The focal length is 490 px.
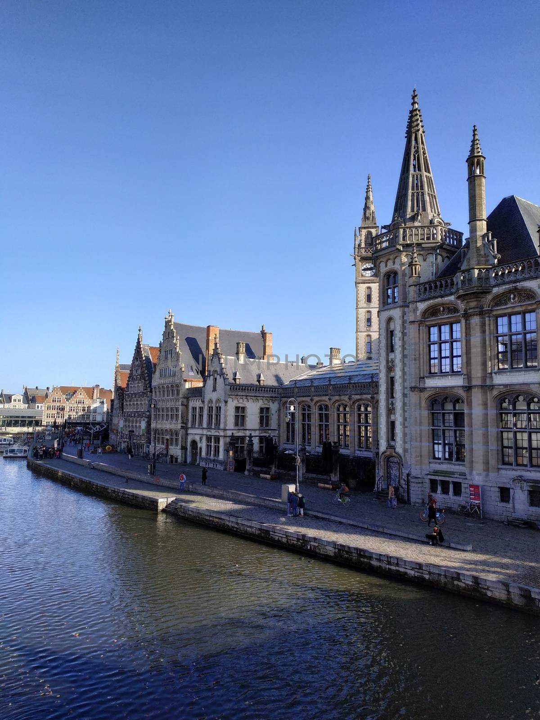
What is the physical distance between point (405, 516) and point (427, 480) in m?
3.70

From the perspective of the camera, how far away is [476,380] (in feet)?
84.9

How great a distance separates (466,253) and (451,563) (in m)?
18.0

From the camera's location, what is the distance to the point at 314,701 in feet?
35.7

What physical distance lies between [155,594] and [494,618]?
36.4ft

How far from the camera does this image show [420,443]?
28.5m

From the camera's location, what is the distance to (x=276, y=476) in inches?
1610

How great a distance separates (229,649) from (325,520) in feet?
40.8

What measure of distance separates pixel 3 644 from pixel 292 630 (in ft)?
26.4

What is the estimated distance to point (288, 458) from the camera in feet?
144

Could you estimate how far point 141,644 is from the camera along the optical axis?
13602mm

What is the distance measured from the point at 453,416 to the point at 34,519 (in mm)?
25339

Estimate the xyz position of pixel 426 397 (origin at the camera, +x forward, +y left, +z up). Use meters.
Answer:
(28.58, -9.14, -2.16)

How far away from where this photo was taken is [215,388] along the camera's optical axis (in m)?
50.1

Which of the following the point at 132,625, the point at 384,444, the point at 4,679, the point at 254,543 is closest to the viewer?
the point at 4,679

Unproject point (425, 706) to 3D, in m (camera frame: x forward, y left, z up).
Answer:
(10.60, -3.35, -7.50)

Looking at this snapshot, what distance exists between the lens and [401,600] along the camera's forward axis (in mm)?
16250

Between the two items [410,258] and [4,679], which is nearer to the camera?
[4,679]

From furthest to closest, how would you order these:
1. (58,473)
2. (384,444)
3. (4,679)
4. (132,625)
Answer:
1. (58,473)
2. (384,444)
3. (132,625)
4. (4,679)

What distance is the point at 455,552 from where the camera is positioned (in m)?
18.7

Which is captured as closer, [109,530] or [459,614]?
[459,614]

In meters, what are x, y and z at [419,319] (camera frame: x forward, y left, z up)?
(29.33, -8.95, 2.41)
